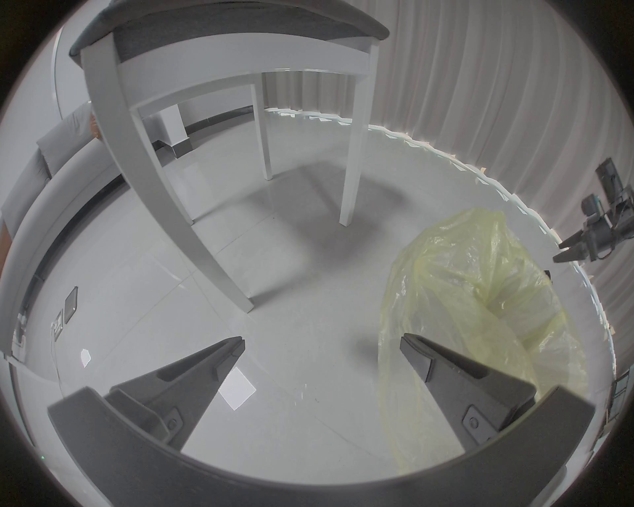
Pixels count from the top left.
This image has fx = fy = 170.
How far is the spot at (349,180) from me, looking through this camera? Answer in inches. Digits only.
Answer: 14.3
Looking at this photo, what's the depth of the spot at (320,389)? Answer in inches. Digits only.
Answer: 9.7
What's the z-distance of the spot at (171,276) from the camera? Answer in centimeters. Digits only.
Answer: 36.3
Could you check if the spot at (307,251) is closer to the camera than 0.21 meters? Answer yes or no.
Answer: No
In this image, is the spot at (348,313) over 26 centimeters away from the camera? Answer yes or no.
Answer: Yes
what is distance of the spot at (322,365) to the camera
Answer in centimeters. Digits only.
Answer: 27.3
